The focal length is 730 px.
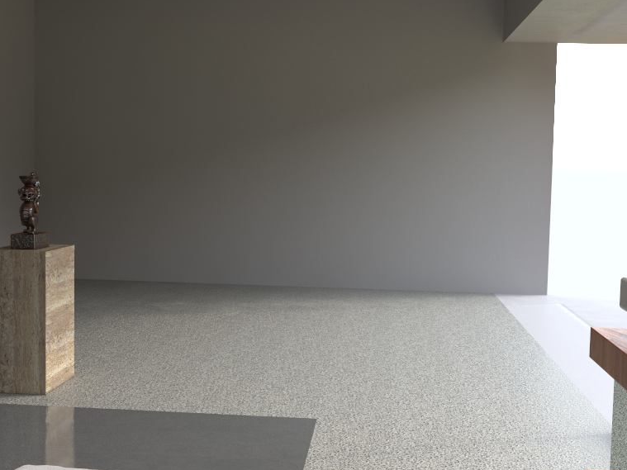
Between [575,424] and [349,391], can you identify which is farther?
[349,391]

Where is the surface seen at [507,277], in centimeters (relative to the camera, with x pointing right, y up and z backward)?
(181, -40, -681)

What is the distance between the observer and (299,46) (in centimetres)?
680

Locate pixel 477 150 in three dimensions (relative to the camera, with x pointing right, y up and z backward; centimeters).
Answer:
(151, 78, -673)

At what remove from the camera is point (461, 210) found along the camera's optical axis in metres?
6.79

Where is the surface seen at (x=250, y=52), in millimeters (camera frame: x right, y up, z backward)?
(-589, 1716, -6850)

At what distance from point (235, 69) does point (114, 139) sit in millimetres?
1349

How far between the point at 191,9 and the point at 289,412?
4666mm

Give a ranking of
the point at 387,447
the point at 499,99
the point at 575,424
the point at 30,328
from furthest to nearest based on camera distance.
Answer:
1. the point at 499,99
2. the point at 30,328
3. the point at 575,424
4. the point at 387,447

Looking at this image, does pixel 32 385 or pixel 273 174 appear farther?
pixel 273 174

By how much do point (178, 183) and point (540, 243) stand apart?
346cm

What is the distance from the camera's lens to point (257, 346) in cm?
463

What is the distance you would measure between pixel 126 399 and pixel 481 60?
4.61 meters

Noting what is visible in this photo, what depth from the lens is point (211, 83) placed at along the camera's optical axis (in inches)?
272

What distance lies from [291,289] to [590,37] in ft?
11.4

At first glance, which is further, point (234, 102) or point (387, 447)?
point (234, 102)

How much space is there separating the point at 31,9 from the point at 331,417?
5.44 metres

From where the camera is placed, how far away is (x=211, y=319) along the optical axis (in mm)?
5426

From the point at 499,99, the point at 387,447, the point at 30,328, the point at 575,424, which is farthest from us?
the point at 499,99

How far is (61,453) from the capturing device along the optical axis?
2879 millimetres

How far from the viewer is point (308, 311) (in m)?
5.78

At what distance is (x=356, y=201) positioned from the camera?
6876 millimetres

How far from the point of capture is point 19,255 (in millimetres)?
3544
